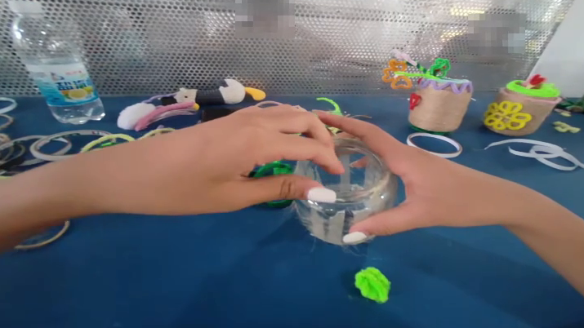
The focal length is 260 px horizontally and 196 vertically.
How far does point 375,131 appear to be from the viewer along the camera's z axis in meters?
0.178

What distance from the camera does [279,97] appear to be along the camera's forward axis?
23.51 inches

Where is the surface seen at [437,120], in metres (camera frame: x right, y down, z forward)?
(0.256, -0.098, 0.427)

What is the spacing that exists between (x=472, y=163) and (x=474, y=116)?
0.242 metres

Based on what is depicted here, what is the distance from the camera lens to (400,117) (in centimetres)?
53.0

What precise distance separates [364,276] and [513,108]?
1.505ft

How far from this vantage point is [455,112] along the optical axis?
0.413 meters

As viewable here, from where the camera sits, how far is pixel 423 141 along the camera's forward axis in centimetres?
43.6

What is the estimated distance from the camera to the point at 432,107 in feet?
1.361

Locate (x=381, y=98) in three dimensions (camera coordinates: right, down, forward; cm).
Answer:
(23.1, -22.0, 62.1)

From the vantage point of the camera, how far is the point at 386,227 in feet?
0.598

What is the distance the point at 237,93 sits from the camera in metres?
0.552

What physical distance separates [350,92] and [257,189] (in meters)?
0.593

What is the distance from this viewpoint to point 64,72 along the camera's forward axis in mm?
392

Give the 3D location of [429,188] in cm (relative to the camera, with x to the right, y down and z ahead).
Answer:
(8.8, 2.0, 16.8)
